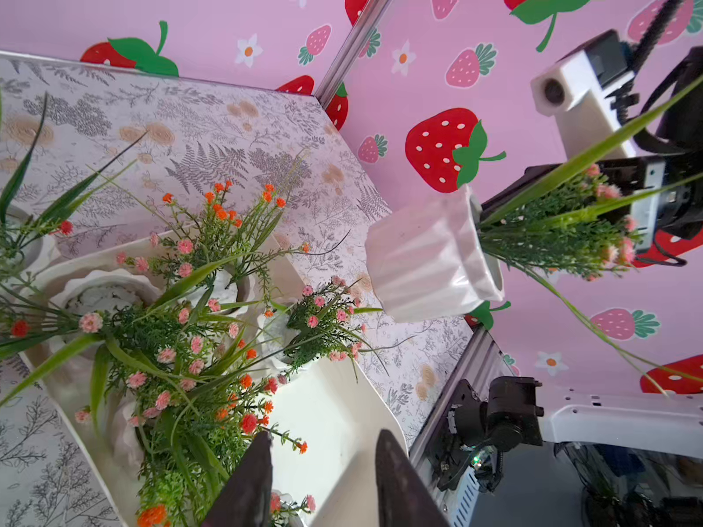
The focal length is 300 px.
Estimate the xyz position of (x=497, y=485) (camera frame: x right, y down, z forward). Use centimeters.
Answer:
(25.3, 36.4, 52.4)

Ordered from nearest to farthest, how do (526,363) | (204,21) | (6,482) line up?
(6,482) → (204,21) → (526,363)

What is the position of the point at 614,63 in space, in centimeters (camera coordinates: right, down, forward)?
(17.1, -12.2, 21.2)

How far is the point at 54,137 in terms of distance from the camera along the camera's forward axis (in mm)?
334

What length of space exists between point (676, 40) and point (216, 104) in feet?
2.407

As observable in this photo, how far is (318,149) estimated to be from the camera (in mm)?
672

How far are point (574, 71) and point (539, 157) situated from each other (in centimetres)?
45.3

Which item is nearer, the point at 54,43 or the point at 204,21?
the point at 54,43

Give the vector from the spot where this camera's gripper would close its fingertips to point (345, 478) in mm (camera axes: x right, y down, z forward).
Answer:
(-1, 195, 264)

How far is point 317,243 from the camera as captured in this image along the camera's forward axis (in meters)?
0.527

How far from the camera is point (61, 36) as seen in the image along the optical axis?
37.5 cm

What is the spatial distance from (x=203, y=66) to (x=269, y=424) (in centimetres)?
59.2

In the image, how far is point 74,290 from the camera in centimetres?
21.3

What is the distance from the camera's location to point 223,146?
19.56 inches

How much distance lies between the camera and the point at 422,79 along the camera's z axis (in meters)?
0.690

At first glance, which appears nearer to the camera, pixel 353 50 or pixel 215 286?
pixel 215 286

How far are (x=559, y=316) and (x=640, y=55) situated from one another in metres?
0.577

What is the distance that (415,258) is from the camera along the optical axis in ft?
0.718

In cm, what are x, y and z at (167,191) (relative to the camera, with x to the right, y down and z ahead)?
(-25.6, -9.3, 39.3)

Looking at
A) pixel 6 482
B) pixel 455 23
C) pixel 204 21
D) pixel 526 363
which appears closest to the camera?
pixel 6 482

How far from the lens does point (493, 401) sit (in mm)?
471

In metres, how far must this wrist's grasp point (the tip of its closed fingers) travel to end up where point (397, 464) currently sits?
0.027

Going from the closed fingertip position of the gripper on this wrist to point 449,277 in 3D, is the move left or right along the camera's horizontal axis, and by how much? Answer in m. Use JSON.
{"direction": "right", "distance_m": 0.074}

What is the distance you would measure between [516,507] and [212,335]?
61.9cm

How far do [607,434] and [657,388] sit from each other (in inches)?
12.43

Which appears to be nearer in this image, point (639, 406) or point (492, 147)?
point (639, 406)

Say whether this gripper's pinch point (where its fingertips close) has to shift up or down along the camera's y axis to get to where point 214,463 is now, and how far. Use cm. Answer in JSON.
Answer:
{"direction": "down", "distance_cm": 6.5}
